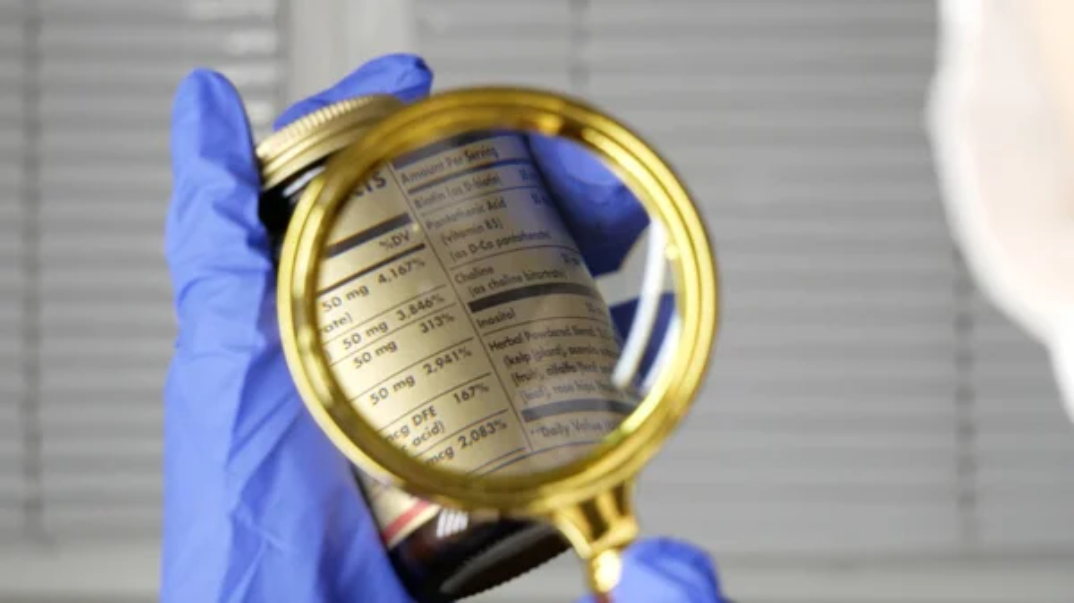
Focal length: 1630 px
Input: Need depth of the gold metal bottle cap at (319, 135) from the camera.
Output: 37.3 cm
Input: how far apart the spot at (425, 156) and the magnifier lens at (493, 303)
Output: 3.7 cm
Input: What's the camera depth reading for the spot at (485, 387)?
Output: 35.9 cm
